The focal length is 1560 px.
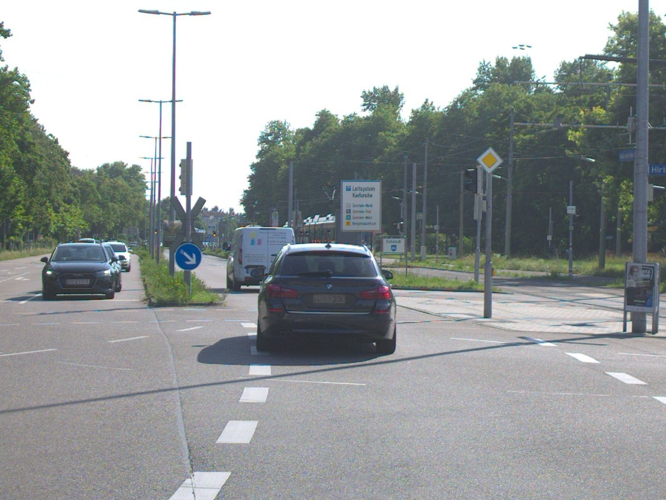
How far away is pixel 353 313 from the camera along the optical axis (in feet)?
63.8

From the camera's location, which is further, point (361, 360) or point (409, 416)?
point (361, 360)

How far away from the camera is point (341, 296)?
769 inches

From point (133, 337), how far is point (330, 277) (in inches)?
218

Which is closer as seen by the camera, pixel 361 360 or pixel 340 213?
pixel 361 360

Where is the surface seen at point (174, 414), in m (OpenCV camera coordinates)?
(-1.42, 1.46, 13.95)

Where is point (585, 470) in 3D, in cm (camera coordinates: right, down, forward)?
(176, 152, 1088)

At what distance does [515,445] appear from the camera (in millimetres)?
12210

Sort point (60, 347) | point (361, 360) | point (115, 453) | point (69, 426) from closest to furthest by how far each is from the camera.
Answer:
point (115, 453), point (69, 426), point (361, 360), point (60, 347)

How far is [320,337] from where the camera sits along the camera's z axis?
1954 cm

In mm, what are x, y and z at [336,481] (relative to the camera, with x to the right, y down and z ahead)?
(23, 1511, 10236)

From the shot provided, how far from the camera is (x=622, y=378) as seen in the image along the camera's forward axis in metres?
18.7

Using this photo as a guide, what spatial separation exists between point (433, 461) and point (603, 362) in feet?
33.4

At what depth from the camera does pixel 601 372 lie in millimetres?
19547

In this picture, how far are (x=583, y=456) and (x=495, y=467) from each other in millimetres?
1159

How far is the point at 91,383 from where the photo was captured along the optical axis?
55.1 feet

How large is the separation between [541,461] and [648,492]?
4.43ft

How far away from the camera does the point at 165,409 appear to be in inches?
564

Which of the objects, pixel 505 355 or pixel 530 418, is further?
pixel 505 355

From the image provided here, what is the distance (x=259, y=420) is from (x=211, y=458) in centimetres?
247

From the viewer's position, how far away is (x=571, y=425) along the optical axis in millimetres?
13676

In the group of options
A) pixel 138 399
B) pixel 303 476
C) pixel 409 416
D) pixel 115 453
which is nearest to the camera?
pixel 303 476

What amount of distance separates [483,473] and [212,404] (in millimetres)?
4882
